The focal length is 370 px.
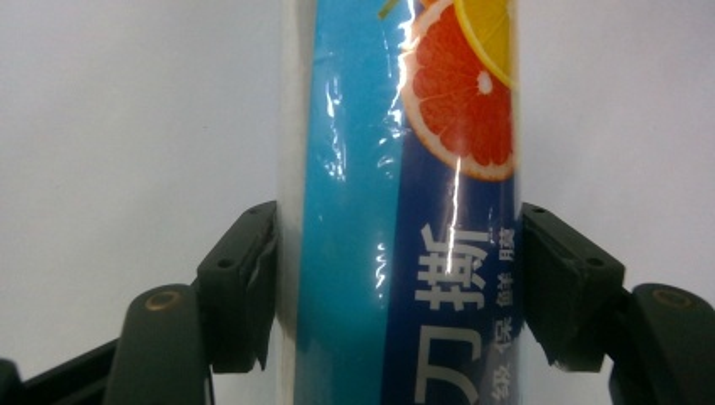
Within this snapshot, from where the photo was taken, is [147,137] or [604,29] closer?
[147,137]

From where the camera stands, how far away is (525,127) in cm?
17.7

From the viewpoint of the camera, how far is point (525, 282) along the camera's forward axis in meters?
0.08

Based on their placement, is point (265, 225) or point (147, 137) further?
point (147, 137)

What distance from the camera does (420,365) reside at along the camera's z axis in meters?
0.07

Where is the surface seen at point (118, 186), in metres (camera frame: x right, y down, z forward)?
(-0.097, -0.006, 0.149)

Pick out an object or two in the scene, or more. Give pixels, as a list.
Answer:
- roll [405, 210]

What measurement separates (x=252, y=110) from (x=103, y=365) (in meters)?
0.12

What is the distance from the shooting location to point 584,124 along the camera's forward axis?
0.18 metres

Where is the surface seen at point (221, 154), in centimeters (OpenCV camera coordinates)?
(-5.7, -2.0, 15.6)

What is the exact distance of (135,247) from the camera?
0.482 ft

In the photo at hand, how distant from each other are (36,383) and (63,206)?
0.11 metres

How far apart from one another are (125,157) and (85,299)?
0.191ft

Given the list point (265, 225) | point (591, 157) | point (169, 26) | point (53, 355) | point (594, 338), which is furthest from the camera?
point (591, 157)

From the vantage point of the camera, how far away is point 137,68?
0.15 meters

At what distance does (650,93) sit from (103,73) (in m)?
0.26

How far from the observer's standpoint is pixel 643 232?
18.0 cm

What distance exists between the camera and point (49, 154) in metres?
0.15
